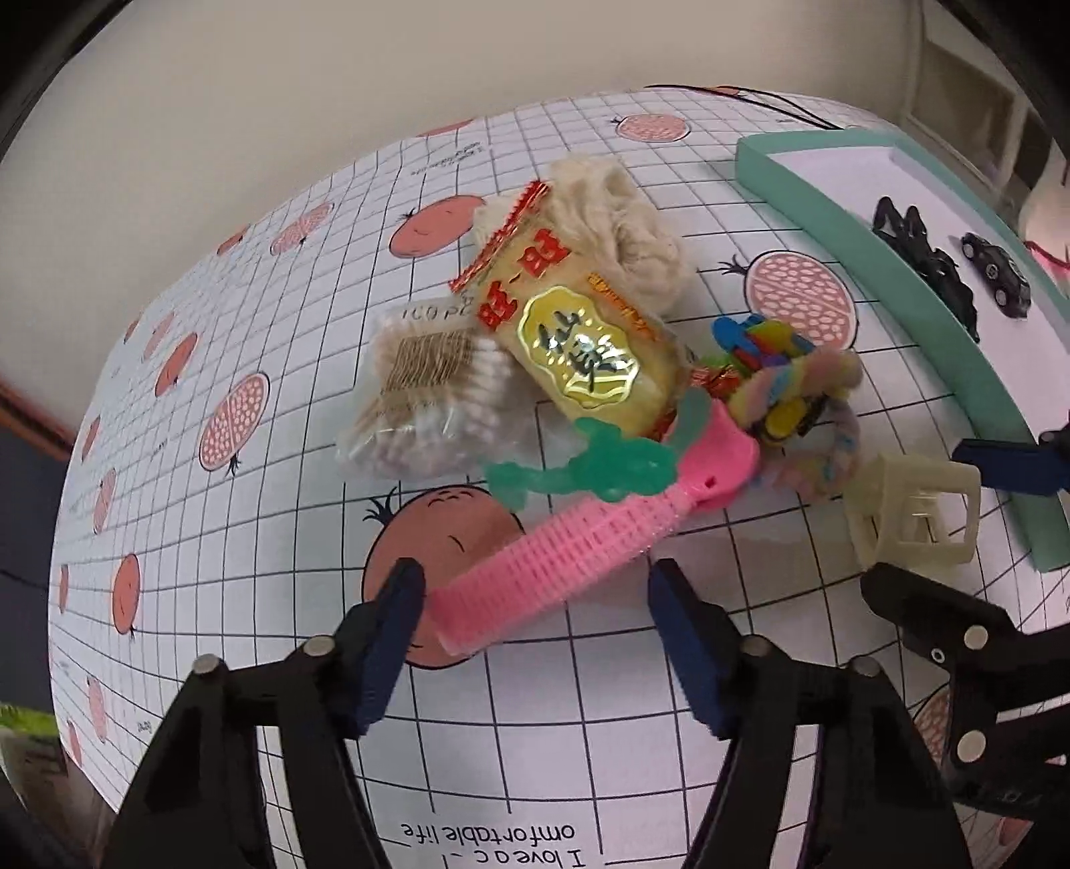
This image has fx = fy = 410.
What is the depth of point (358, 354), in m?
0.195
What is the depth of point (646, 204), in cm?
16.5
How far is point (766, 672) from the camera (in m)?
0.063
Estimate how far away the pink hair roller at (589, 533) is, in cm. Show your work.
Actual span ≈ 2.1 cm
Opposite edges: (572, 505), (613, 571)
Span in pixels = √((613 − 572)² + (571 − 505)²) = 78 px
Distance = focal length × actual span / span in pixels = 410 × 2.1 / 78 = 11.0 cm
